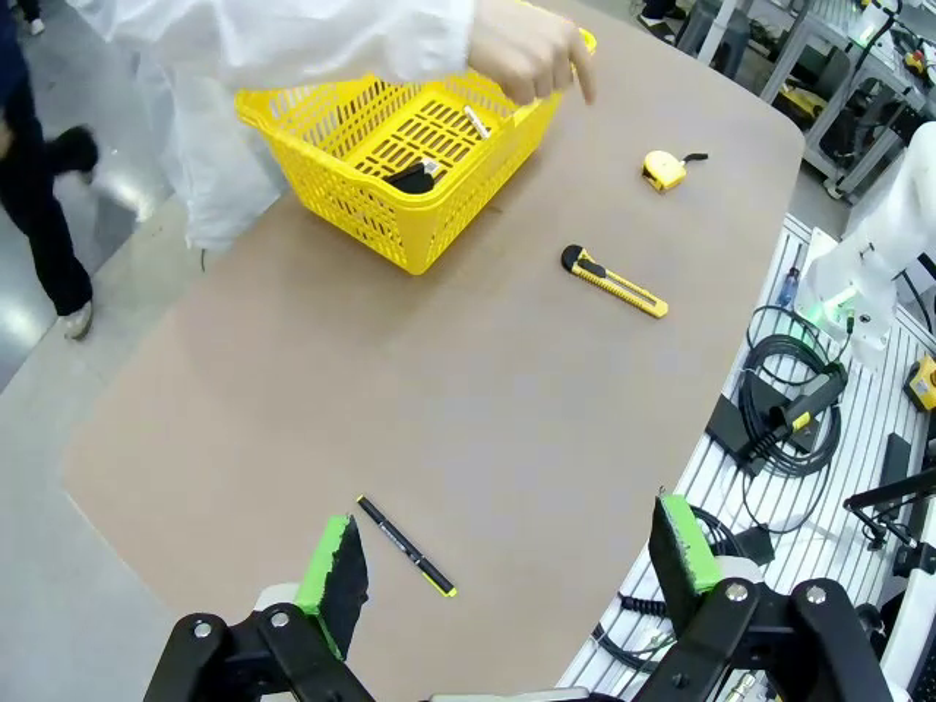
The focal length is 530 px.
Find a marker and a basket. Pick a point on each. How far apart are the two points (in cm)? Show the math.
Marker: at (401, 541), depth ≈ 49.3 cm
Basket: at (340, 138), depth ≈ 62.2 cm
Offset across the image ≈ 46.8 cm
Depth offset = 62.2 - 49.3 = 12.9 cm
Straight-line distance = √(offset across the image² + depth offset²) = √(46.8² + 12.9²) = 48.5 cm
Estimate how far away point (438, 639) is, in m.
0.466
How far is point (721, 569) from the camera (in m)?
0.098
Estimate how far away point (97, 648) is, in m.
1.102
